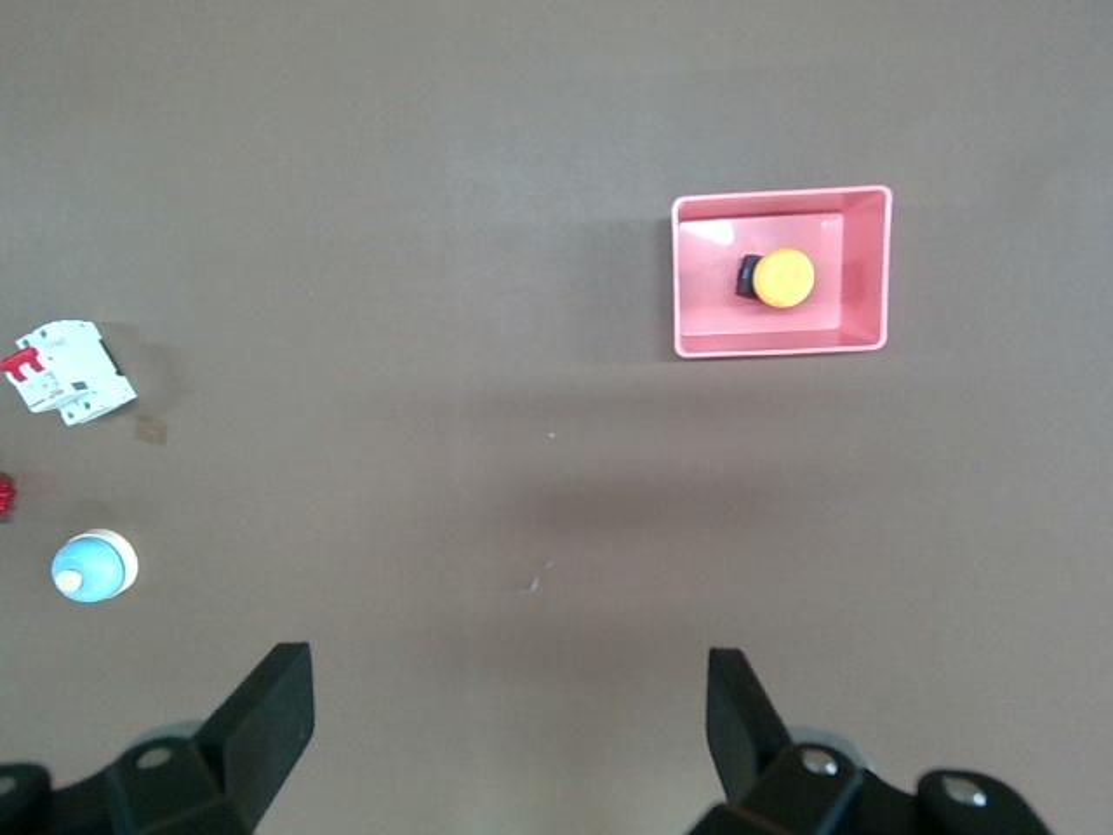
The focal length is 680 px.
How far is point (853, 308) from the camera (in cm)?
50.2
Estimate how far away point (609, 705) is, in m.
0.609
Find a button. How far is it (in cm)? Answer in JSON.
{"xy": [785, 279], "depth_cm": 44.7}
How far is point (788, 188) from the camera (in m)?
0.513
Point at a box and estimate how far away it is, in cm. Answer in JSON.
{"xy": [868, 279], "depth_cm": 47.6}
